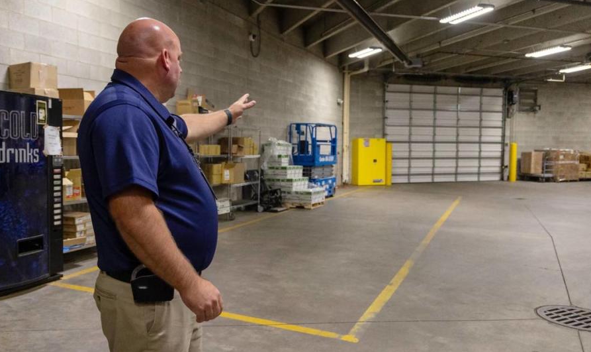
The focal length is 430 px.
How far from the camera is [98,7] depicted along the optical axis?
6.98 meters

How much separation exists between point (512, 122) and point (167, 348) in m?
22.5

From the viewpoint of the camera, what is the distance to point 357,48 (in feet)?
49.3

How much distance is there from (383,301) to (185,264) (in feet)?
11.5

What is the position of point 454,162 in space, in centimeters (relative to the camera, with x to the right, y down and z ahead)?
(755, -66, 2020)

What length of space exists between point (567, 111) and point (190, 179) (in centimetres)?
2445

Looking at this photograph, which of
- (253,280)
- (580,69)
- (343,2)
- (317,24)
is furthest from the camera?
(580,69)

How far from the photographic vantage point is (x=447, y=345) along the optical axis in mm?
3469

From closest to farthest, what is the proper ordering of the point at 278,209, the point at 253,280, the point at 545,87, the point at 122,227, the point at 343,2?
1. the point at 122,227
2. the point at 253,280
3. the point at 343,2
4. the point at 278,209
5. the point at 545,87

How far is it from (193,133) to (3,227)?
135 inches

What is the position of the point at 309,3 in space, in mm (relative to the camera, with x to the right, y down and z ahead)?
(377, -4686, 11604)

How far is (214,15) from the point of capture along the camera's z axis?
999 centimetres

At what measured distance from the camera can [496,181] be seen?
20.1 meters

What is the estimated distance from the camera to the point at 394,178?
19313 millimetres

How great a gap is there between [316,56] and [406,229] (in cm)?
877

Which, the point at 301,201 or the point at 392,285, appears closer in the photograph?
the point at 392,285

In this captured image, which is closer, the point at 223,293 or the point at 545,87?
the point at 223,293

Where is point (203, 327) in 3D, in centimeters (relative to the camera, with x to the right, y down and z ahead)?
(-82, 135, 379)

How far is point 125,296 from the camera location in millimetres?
1485

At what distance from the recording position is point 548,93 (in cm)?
2109

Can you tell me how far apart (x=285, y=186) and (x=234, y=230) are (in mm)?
3201

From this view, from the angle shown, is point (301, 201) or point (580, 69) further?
point (580, 69)

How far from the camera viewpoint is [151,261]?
135cm
